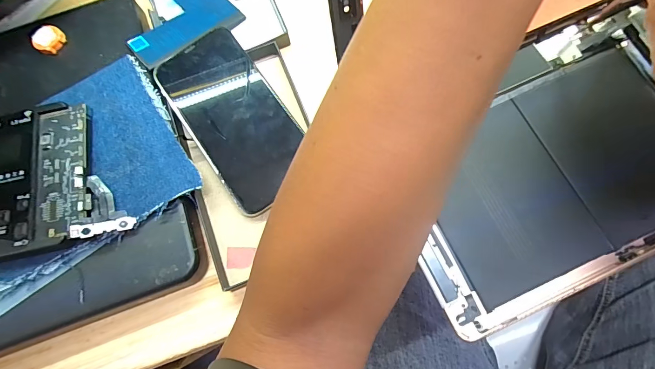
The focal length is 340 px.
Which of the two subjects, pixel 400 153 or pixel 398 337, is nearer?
pixel 400 153

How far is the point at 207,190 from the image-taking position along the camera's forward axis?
0.865 feet

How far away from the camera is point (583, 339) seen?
1.362 feet

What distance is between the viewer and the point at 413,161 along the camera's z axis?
12.2 centimetres

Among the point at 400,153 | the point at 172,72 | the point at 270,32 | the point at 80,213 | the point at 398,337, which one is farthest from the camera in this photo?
the point at 398,337

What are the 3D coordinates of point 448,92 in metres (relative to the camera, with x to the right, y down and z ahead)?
(0.040, -0.031, 0.113)

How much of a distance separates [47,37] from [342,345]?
324 millimetres

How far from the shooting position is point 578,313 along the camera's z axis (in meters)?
0.45

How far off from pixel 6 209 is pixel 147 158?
9.8 cm

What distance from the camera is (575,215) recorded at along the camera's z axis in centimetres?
23.4

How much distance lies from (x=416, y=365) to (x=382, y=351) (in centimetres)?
3.4

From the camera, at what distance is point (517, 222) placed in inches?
9.24

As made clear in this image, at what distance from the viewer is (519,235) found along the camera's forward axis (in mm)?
232

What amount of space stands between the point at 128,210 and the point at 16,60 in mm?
164

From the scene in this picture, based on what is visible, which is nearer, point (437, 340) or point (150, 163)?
point (150, 163)

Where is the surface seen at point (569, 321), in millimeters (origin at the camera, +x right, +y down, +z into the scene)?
(319, 181, 451)

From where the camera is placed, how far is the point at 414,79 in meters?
0.11

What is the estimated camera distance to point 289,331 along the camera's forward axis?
5.94 inches

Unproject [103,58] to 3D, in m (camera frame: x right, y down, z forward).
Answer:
(-0.183, -0.103, 0.277)

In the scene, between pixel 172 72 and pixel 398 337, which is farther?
pixel 398 337

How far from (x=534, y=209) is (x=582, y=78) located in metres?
0.11

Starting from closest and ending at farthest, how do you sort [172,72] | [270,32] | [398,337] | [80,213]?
[80,213] → [172,72] → [270,32] → [398,337]

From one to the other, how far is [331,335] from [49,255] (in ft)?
0.67
